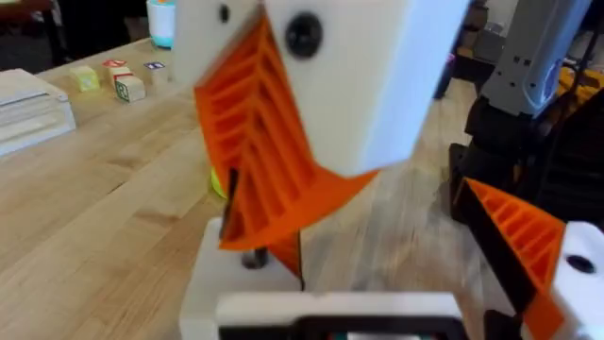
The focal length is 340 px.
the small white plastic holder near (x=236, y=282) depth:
12.3cm
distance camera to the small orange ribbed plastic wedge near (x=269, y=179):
11.5cm
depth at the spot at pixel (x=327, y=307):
9.5cm
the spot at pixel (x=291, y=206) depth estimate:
10.9cm
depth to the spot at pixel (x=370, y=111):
8.2cm
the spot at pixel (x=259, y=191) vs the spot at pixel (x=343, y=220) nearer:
the spot at pixel (x=259, y=191)
